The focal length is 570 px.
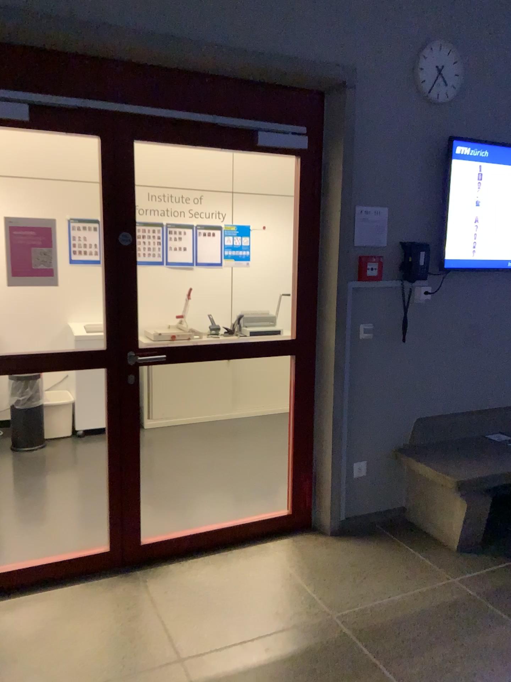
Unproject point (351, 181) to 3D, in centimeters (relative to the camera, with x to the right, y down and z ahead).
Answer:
(51, -80, 296)

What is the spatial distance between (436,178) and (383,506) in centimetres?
193

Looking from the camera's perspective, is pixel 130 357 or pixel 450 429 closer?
pixel 130 357

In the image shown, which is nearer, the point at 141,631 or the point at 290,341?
the point at 141,631

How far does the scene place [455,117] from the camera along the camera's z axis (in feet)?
10.5

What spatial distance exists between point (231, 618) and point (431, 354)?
185 centimetres

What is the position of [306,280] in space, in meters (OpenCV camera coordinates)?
(0.28, -0.29, 3.02)

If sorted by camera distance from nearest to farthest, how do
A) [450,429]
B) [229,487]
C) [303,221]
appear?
[303,221] < [450,429] < [229,487]

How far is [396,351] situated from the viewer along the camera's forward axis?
128 inches

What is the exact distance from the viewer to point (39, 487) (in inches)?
147

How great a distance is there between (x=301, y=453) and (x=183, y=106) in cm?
190

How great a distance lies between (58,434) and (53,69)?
3.14 m

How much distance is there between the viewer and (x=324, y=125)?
9.57ft

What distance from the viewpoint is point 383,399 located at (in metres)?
3.26

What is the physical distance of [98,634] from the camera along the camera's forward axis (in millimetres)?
2312

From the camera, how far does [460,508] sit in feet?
9.82

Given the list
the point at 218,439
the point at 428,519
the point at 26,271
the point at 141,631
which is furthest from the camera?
the point at 218,439

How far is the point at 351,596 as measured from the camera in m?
2.59

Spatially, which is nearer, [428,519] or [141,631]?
[141,631]

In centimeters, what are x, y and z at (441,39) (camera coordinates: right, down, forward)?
(102, -160, 308)

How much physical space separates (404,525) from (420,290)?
53.3 inches

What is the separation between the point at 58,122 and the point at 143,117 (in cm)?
38

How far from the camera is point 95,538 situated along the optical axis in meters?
3.14
